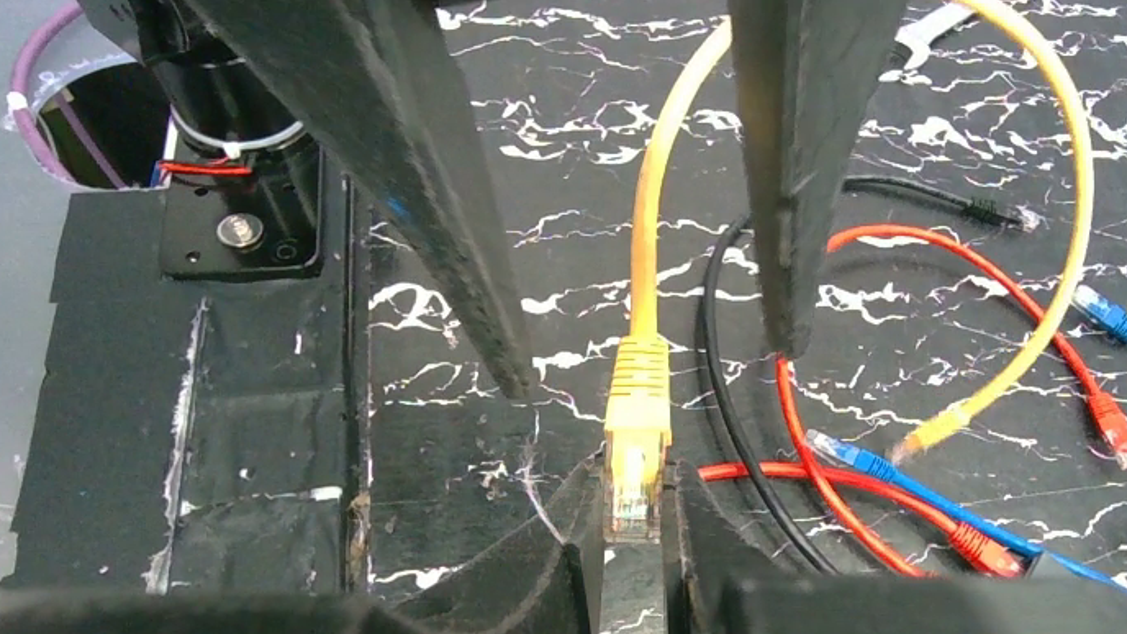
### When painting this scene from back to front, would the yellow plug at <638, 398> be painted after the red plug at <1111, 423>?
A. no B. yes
B. yes

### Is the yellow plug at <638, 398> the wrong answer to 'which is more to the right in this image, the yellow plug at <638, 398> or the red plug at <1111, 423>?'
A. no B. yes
B. yes

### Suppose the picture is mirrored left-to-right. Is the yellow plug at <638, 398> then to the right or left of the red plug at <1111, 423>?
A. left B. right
B. right

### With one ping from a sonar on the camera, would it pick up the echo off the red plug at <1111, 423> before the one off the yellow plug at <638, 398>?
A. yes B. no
B. no

